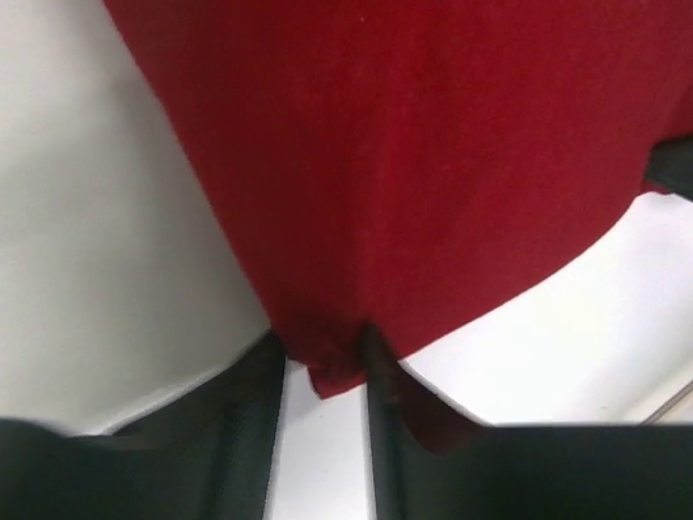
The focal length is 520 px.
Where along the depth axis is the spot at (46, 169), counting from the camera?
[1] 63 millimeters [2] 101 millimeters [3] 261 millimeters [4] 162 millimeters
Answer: 2
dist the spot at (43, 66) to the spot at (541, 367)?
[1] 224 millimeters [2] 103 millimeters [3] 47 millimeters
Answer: 1
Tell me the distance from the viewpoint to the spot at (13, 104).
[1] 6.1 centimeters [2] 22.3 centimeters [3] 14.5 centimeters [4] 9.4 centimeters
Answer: 4
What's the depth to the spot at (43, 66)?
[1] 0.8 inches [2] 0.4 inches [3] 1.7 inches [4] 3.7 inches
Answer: 4
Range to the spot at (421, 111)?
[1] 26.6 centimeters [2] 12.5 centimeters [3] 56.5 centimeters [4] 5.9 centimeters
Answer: 2
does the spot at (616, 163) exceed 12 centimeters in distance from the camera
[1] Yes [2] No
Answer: 1
